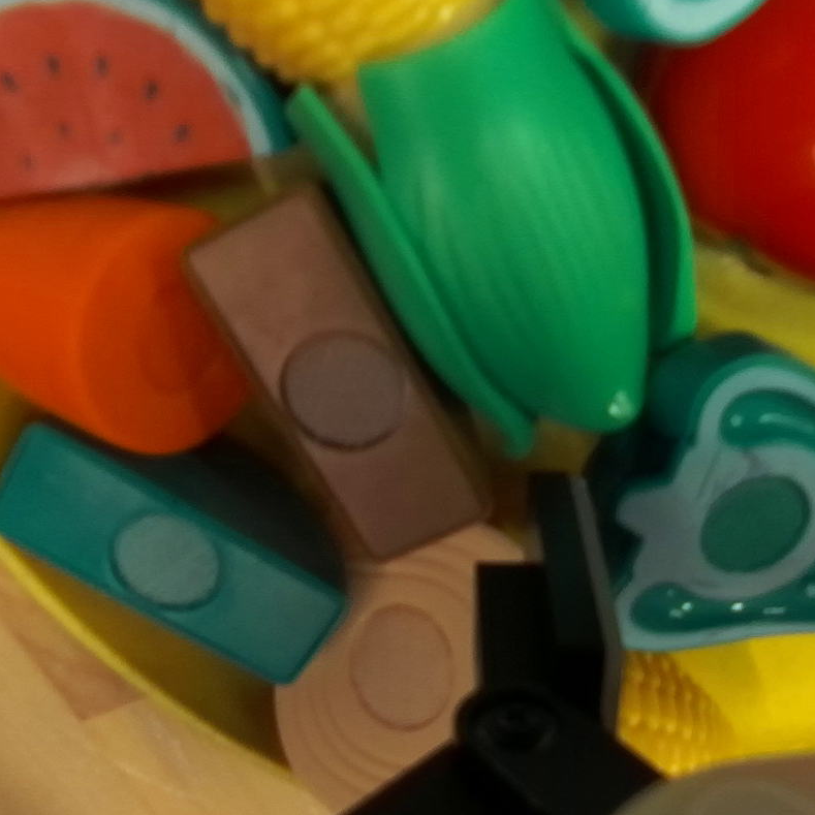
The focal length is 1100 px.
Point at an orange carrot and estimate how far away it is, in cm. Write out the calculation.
Position in the image: (71, 320)
Edge pixels: (55, 196), (91, 435)
Apparent size = √((91 - 55)² + (435 - 196)²) = 242 px
Actual size ≈ 3.1 cm
Distance = focal length · actual size / apparent size = 1100 · 3.1 / 242 = 14.1 cm
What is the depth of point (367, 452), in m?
0.148
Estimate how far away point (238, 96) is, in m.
0.131
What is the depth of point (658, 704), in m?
0.165
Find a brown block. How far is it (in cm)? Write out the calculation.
Position in the image: (337, 382)
Edge pixels: (247, 219), (430, 542)
Apparent size = √((430 - 247)² + (542 - 219)²) = 371 px
Actual size ≈ 4.9 cm
Distance = focal length · actual size / apparent size = 1100 · 4.9 / 371 = 14.5 cm
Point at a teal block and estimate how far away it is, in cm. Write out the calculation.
Position in the image: (166, 558)
Edge pixels: (19, 437), (343, 612)
Apparent size = √((343 - 19)² + (612 - 437)²) = 368 px
Actual size ≈ 5.1 cm
Distance = focal length · actual size / apparent size = 1100 · 5.1 / 368 = 15.2 cm
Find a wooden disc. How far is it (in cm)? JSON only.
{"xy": [394, 671], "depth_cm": 16.4}
